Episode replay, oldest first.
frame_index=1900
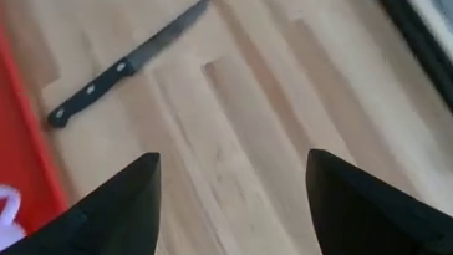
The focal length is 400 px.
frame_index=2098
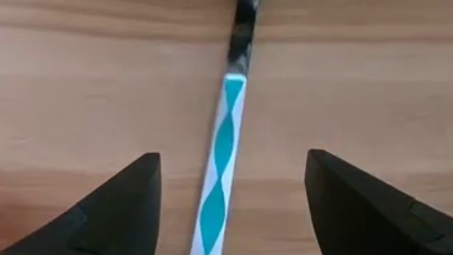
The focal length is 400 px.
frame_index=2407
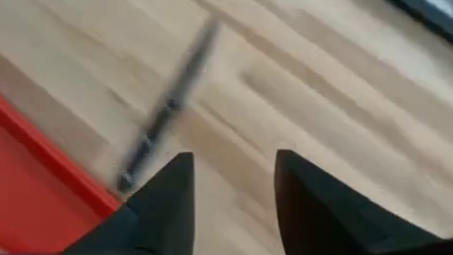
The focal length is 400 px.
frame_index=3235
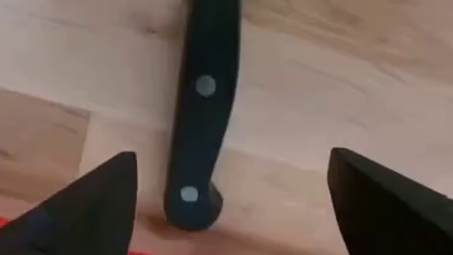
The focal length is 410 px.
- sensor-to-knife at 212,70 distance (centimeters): 12
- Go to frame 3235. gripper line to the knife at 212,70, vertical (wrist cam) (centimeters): up: 2
